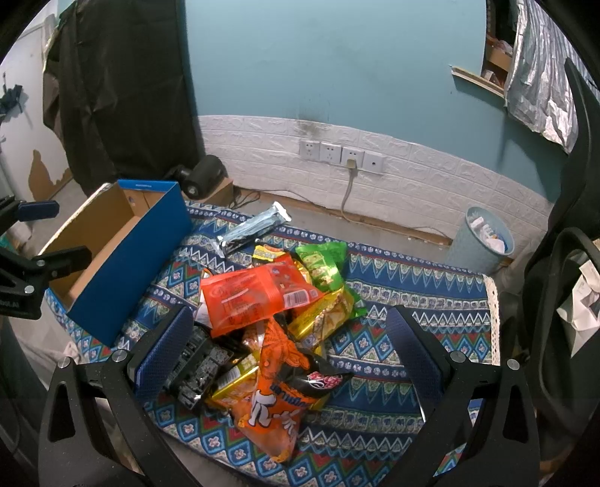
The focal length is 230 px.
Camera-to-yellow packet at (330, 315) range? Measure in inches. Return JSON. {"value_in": 10.1}
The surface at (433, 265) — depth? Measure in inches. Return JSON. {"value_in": 14.3}
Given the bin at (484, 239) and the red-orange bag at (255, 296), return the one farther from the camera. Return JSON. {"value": "bin"}
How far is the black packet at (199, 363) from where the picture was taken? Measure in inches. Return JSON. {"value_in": 8.5}
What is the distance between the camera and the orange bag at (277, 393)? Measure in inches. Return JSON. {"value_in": 6.4}
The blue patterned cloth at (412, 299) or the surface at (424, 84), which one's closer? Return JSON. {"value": "blue patterned cloth at (412, 299)"}
